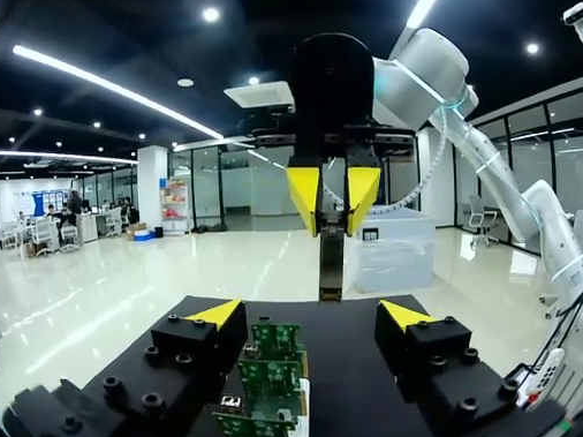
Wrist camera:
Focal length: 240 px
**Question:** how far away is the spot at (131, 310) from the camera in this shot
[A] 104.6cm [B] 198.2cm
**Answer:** B

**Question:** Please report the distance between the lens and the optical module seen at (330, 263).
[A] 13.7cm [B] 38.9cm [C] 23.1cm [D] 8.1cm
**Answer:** A

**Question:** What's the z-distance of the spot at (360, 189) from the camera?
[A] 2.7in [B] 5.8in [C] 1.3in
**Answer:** B

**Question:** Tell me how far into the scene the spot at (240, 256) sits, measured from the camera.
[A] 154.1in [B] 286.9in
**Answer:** A

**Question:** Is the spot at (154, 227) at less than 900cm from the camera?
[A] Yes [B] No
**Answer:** A

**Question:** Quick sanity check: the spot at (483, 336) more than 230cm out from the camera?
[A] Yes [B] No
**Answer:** B

